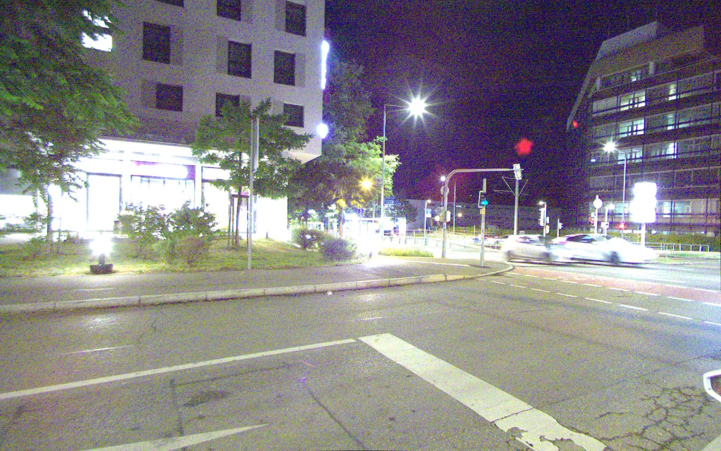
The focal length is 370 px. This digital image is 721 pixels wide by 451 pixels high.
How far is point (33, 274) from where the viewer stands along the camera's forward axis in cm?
728

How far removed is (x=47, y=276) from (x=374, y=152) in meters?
27.5

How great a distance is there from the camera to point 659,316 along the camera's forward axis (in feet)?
21.3

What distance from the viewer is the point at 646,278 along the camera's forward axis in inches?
462

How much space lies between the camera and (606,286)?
9.74 m

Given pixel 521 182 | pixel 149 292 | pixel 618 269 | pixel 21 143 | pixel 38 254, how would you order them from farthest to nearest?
pixel 521 182
pixel 618 269
pixel 38 254
pixel 21 143
pixel 149 292

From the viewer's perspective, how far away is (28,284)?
21.1ft

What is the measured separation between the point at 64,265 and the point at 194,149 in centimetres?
701

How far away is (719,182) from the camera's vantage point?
4512 centimetres

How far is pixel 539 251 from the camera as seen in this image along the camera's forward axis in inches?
732

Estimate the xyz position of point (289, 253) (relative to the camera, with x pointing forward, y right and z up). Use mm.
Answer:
(13278, -2642, -869)

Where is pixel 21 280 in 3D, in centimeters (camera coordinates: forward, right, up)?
(668, -617, -91)

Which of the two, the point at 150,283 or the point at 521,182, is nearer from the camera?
the point at 150,283

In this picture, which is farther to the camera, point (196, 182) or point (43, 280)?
point (196, 182)

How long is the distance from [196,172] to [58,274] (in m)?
12.9

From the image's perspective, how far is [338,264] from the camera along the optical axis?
10824 millimetres

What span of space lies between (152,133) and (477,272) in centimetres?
1454

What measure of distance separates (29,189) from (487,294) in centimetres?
1060

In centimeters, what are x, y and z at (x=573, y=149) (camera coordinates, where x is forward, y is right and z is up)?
(7774, 4416, 1598)

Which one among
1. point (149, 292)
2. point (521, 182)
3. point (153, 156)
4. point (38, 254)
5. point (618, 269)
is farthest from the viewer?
point (521, 182)

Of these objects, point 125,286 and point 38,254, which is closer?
point 125,286

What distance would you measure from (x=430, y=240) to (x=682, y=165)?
1418 inches

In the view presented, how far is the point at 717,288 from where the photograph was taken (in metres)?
9.94
